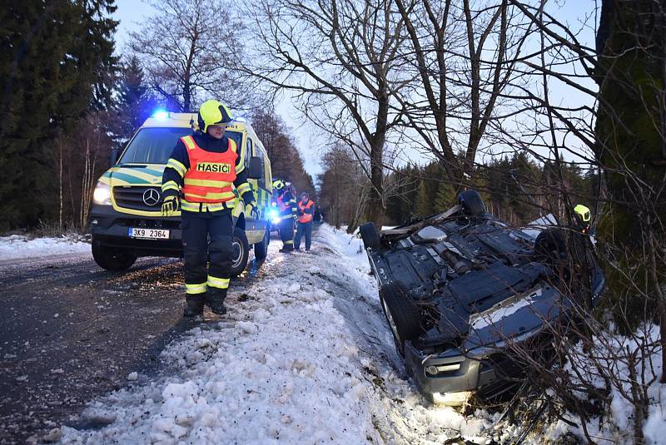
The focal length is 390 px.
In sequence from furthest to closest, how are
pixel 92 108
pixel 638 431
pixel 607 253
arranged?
pixel 92 108 → pixel 607 253 → pixel 638 431

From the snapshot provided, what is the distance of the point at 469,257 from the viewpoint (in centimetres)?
398

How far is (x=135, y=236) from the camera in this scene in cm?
473

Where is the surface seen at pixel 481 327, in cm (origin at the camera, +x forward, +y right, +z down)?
(282, 107, 76)

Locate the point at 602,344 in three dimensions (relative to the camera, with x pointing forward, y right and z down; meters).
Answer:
(1.98, 1.36, 0.62)

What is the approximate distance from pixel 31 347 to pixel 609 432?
11.9ft

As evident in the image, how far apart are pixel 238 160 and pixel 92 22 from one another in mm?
18400

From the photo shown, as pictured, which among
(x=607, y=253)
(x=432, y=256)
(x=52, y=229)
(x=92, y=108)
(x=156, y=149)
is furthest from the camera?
(x=92, y=108)

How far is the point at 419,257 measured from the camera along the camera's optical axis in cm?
453

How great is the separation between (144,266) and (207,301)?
3.19m

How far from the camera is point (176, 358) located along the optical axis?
108 inches

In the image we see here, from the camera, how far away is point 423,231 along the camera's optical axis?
5.08m

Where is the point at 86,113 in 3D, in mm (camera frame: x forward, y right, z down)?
(17391, -10967, -4845)

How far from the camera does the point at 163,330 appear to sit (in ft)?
10.8

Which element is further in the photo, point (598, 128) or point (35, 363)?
point (35, 363)

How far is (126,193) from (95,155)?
56.8 ft

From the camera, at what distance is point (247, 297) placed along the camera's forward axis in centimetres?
446

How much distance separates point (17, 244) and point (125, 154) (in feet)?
18.4

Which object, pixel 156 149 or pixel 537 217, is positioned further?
pixel 156 149

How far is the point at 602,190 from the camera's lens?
202cm

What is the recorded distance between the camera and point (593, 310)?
2.37 m

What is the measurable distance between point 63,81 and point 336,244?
1288cm

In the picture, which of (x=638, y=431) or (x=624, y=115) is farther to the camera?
(x=624, y=115)
